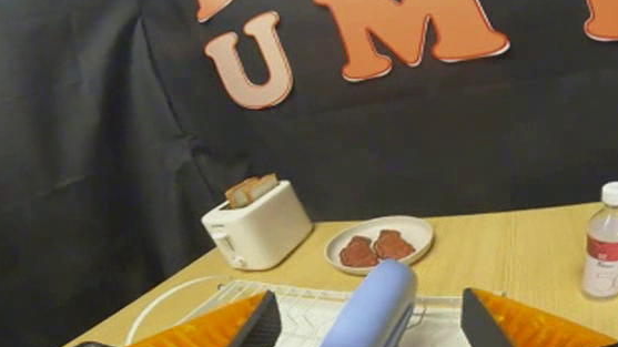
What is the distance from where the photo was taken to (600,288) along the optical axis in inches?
11.42

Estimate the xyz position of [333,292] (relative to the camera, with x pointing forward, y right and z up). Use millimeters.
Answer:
(500, 31, -197)

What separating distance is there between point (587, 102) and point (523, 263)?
1.055 ft

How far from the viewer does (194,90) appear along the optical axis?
0.900m

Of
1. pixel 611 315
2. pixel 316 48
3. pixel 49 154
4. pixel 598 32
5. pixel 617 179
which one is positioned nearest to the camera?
pixel 611 315

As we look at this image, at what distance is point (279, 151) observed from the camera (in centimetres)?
83.1

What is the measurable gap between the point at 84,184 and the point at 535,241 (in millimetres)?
1063

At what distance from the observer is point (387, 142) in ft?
2.211

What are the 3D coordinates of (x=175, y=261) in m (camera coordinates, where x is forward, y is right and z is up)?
(1.050, -0.420, -0.307)

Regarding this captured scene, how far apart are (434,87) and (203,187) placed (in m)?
0.738

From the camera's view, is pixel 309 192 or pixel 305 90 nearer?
pixel 305 90

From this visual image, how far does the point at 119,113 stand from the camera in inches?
36.86

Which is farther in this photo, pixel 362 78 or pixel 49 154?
pixel 49 154

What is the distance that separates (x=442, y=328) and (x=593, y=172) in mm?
419

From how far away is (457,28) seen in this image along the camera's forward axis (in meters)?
0.512

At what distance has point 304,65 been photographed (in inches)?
27.32

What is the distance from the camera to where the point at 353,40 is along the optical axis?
0.617 m
